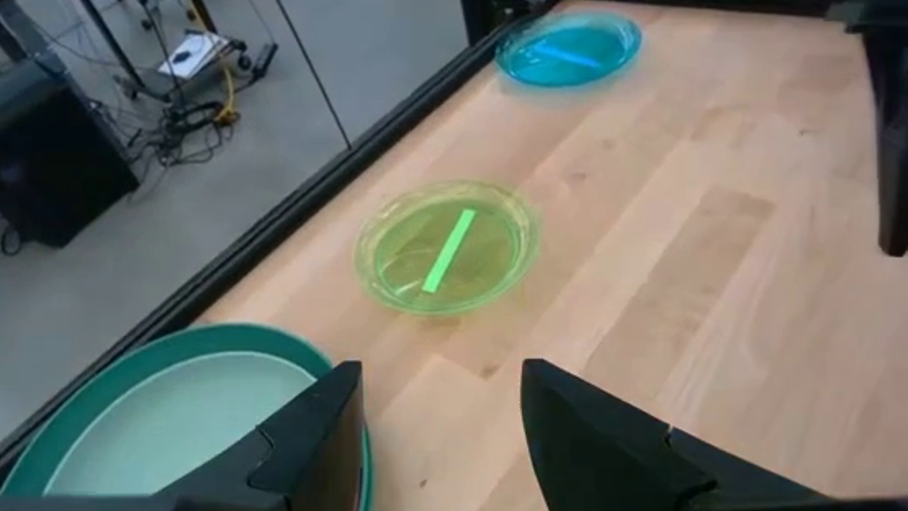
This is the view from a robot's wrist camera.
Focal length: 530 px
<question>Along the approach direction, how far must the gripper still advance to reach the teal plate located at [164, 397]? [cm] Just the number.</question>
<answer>24.7</answer>
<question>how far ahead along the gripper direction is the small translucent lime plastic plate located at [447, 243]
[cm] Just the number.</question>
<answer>35.9</answer>
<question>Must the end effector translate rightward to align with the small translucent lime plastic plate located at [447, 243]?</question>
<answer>Yes</answer>
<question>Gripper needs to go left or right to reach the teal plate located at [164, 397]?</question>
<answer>left</answer>
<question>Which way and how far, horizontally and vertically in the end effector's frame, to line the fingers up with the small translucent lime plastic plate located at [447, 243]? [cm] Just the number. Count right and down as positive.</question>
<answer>4.0, 6.1</answer>
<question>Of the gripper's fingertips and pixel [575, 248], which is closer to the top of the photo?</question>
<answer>Pixel [575, 248]</answer>
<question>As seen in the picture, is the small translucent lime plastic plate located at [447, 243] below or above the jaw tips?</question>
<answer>Above</answer>
